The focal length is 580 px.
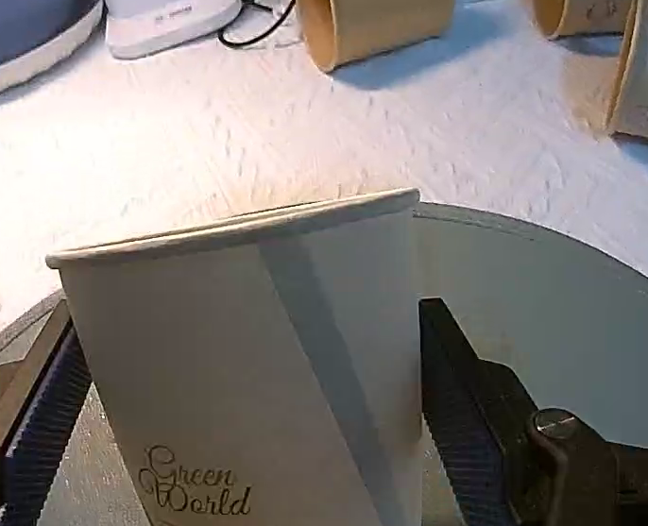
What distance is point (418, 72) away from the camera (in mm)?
308

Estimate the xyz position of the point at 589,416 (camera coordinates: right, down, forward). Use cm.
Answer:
(8.4, 5.1, 16.6)

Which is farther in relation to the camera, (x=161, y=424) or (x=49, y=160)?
(x=49, y=160)

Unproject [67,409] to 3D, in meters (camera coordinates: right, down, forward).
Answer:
(-0.044, 0.027, 0.093)

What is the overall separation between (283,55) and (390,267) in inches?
10.99

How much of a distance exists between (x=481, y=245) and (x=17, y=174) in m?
0.246

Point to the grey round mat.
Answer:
[636,347]

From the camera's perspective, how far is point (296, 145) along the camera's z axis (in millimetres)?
281

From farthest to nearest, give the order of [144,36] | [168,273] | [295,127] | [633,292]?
[144,36]
[295,127]
[633,292]
[168,273]

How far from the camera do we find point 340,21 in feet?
0.918

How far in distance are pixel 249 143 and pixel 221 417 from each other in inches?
8.64

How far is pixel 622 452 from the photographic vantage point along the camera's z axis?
8.0 centimetres

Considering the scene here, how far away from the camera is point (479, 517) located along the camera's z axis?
0.080 meters

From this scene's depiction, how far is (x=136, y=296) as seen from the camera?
82mm

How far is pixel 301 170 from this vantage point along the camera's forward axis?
26.8 cm

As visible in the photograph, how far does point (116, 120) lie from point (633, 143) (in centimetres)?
27.9

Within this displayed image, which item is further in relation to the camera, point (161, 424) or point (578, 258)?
point (578, 258)

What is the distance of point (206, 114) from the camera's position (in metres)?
0.307

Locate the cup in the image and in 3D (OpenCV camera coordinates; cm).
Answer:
(258,425), at (-0.9, 2.5, 8.5)
